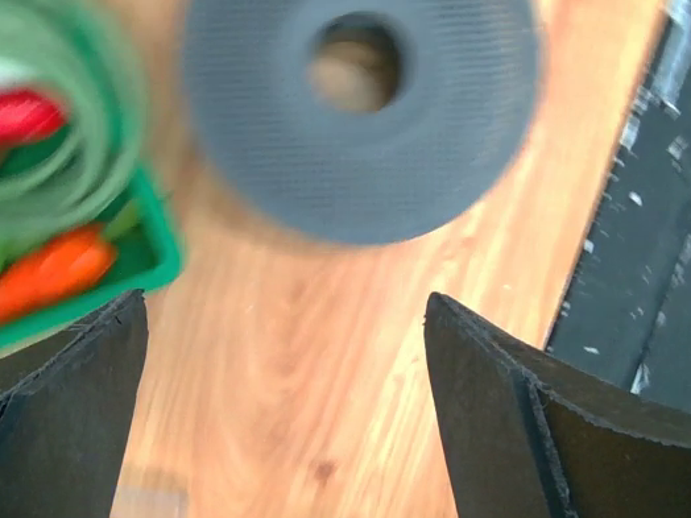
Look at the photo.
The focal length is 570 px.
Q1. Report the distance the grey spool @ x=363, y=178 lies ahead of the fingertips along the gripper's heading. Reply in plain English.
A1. Something like 5.6 inches.

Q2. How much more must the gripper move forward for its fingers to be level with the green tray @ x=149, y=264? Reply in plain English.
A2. Approximately 4.6 inches.

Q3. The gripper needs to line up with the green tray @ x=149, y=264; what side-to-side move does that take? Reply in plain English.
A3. My estimate is 3.2 inches to the left.

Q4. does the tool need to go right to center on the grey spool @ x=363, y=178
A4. Yes

